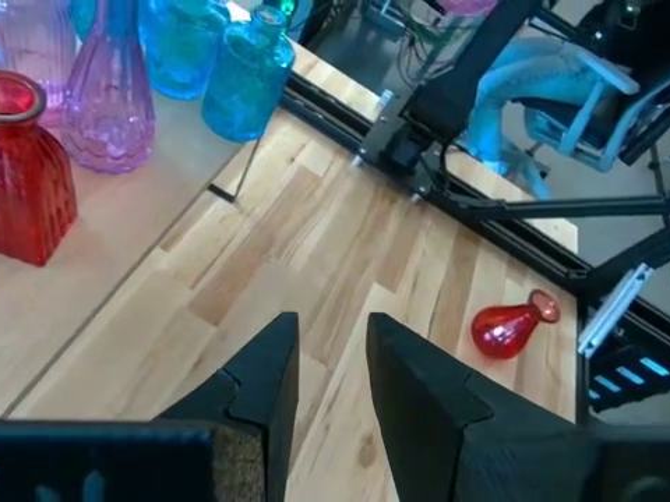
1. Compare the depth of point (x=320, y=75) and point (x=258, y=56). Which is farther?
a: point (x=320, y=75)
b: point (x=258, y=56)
a
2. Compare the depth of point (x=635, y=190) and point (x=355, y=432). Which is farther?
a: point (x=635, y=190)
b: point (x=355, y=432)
a
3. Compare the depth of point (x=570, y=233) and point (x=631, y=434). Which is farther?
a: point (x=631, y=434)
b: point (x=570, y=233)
b
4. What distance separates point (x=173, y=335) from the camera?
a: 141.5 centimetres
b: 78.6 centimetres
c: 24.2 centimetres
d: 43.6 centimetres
d
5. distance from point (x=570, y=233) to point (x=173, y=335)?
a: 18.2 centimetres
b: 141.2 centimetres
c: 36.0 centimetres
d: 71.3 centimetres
d
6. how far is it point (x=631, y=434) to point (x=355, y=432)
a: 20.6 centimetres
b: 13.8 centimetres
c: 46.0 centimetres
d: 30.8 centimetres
c
